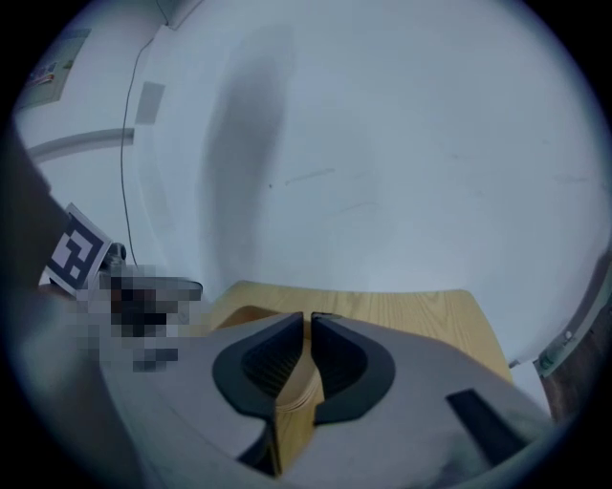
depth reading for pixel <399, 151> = 0.172 m.
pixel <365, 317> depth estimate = 0.226 m.
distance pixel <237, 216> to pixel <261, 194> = 0.097 m.
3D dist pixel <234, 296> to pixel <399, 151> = 0.471 m.
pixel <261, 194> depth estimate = 0.287 m.
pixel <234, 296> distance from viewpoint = 0.353 m.
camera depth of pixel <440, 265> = 0.202 m.
